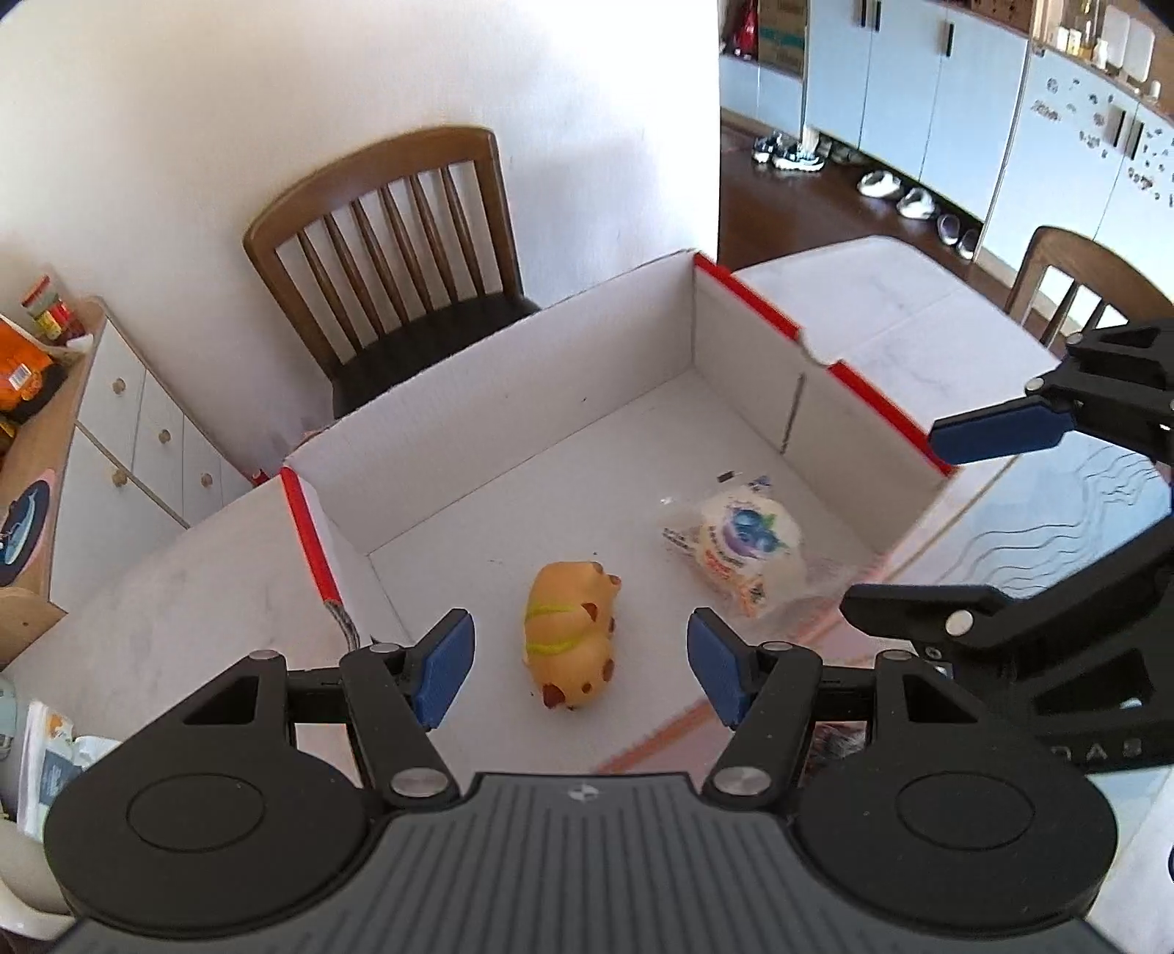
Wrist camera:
### If the wooden chair at column 367, row 175 were stacked directly on top of the yellow spotted animal toy at column 573, row 638, which way would the wooden chair at column 367, row 175 have to shift sideways in the image: left or right?
1) left 2) right
2

### After turning the printed photo 180 degrees, which side of the blueberry label at column 749, row 547 is the wooden chair at column 367, row 175 on, right or left?
1) left 2) right
2

### If objects in the photo were listed from top to bottom, which of the wooden chair at column 367, row 175 or the blueberry label at column 749, row 547 would come later?
1) the blueberry label 2) the wooden chair
1

